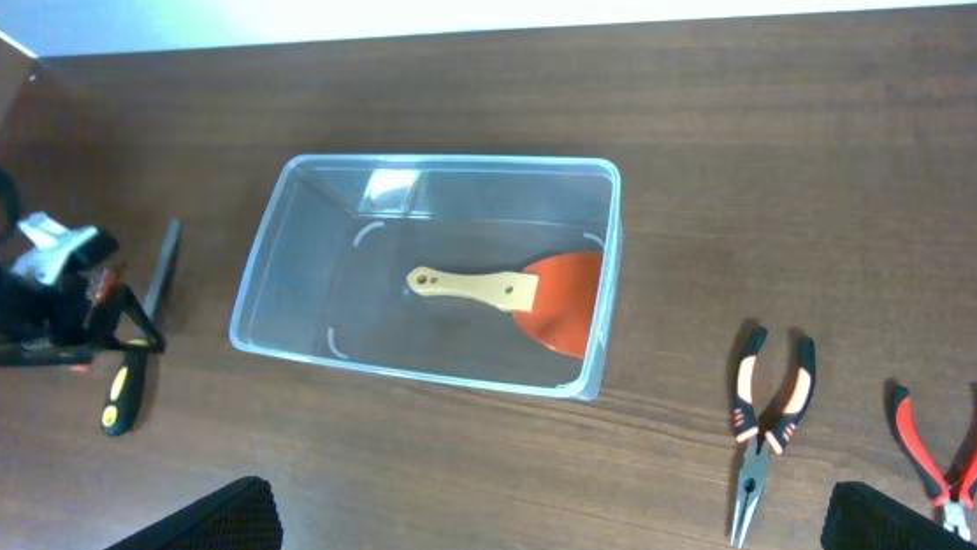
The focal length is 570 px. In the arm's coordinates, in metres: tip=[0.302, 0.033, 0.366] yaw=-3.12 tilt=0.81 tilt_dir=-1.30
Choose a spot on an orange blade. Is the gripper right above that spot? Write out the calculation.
Orange blade: at (557, 320)
Going straight down, the gripper lands at: (670, 508)
Gap right in the picture ≈ -0.087 m
Gap up in the picture ≈ 0.154 m
Picture right, in the arm's axes = (cos(yaw), sin(yaw)) = (cos(-3.12), sin(-3.12)) = (-1.000, -0.022)
Picture up, in the arm's axes = (-sin(yaw), cos(yaw)) = (0.022, -1.000)
Move = gap right × picture right + gap up × picture up = -0.087 × (-1.000, -0.022) + 0.154 × (0.022, -1.000) = (0.090, -0.152) m
Goal = tip + move = (0.302, 0.033) + (0.090, -0.152) = (0.392, -0.119) m
Length of the move = √(0.090² + (-0.152)²) = 0.177 m
Lined up (within 0.02 m)? 0.177 ≥ 0.02, so no
